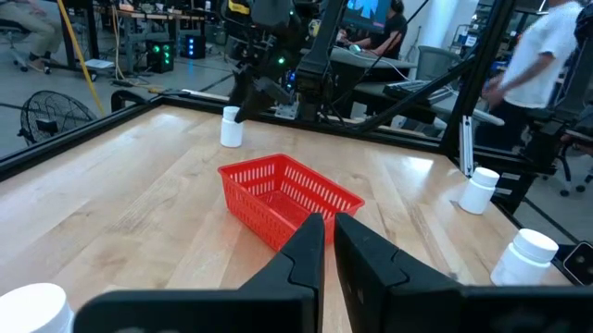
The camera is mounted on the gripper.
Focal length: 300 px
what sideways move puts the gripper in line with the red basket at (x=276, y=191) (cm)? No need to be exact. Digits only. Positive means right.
-4
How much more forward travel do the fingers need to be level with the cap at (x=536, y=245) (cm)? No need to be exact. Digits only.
17
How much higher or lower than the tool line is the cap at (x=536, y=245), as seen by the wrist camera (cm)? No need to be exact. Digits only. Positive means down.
12
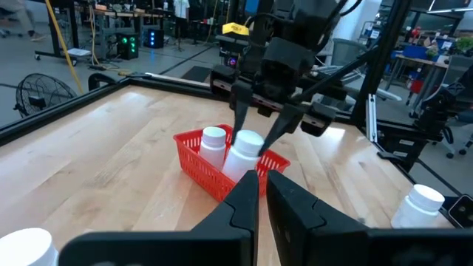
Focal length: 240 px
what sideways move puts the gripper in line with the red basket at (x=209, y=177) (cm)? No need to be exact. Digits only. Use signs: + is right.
-5
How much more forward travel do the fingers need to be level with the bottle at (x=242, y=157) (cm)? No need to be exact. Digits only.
18
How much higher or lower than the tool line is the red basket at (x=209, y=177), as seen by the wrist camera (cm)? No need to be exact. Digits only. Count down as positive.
11
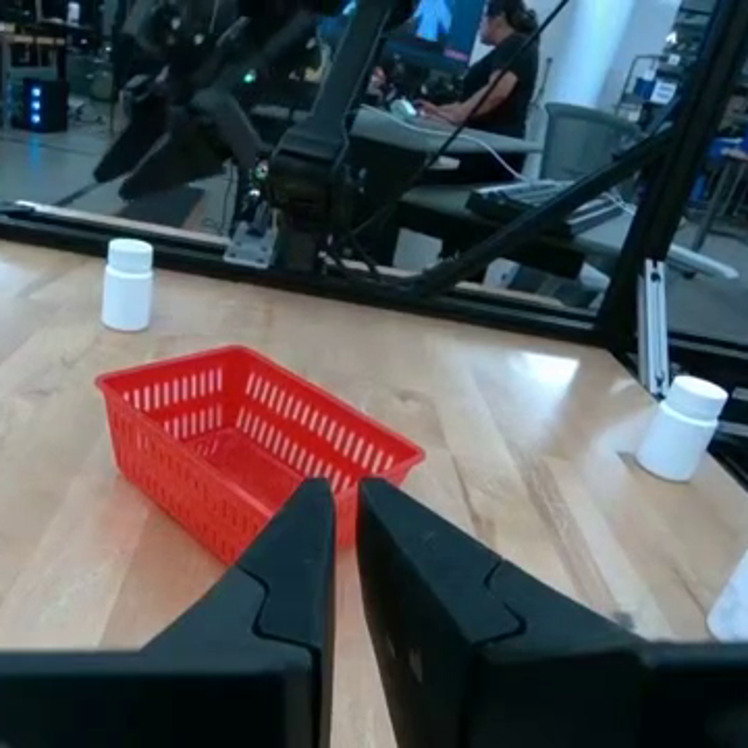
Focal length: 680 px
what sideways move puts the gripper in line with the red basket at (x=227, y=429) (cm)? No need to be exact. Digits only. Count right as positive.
-4
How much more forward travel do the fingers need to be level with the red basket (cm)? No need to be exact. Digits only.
31
